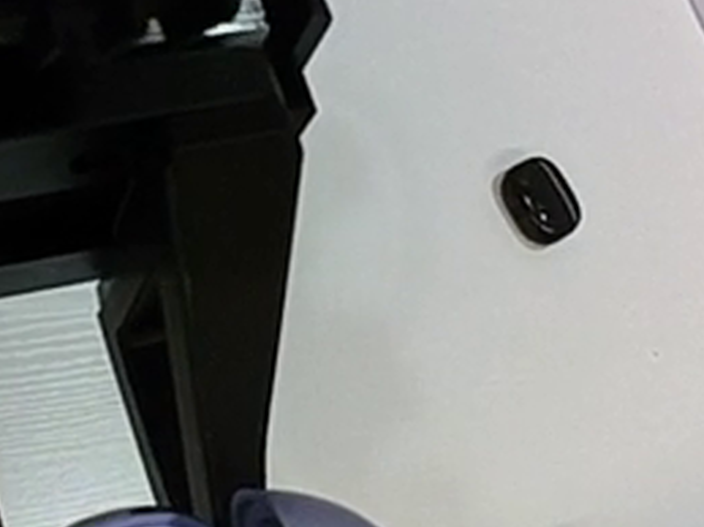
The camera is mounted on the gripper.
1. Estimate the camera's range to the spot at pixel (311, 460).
Approx. 44.7 cm
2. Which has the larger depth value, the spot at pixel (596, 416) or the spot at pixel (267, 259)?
The spot at pixel (596, 416)
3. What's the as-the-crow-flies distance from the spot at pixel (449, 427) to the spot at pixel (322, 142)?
Approx. 17.3 cm
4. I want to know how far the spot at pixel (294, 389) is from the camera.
Approx. 45.8 cm
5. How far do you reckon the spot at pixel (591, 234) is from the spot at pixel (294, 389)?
Approx. 23.9 cm
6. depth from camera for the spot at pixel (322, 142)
Approx. 52.1 cm
